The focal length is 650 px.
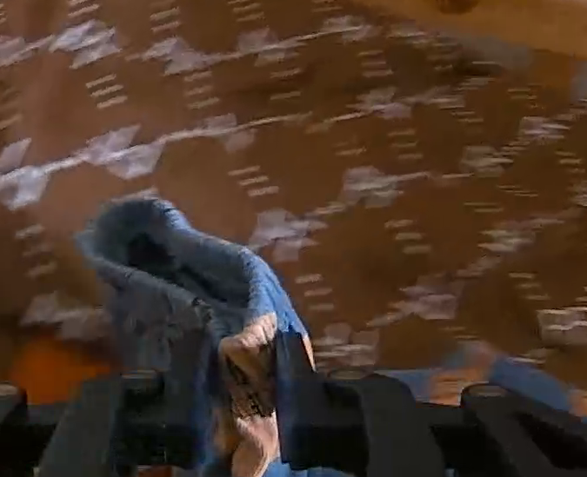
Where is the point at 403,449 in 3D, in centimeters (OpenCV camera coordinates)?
(1.4, 2.7, 7.9)

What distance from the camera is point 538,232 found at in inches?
16.90

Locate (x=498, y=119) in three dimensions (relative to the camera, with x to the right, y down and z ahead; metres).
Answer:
(0.173, -0.097, 0.514)

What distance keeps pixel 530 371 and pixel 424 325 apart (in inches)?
2.89

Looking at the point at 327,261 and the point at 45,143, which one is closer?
the point at 45,143

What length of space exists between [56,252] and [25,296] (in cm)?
2.9

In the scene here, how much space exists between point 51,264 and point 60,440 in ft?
0.73

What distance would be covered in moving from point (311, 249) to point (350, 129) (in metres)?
0.11

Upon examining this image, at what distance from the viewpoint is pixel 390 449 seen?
0.257ft

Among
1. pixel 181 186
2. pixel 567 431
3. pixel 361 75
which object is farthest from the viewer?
pixel 361 75

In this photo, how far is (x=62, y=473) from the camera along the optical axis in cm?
7.2

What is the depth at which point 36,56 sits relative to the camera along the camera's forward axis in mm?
324

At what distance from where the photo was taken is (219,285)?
16.1cm

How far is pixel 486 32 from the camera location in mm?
556

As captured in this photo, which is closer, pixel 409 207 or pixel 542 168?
pixel 409 207

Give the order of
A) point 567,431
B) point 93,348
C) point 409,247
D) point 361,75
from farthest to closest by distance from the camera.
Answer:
point 361,75 → point 409,247 → point 93,348 → point 567,431

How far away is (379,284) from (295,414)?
28.8 centimetres

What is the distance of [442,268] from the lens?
391 mm

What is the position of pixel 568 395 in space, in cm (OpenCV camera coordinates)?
(14.7, 8.6, 31.6)

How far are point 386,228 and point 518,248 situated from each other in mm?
99

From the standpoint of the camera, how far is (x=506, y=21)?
549mm

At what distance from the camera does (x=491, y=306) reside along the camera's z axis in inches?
15.38

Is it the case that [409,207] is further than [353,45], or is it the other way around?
[353,45]
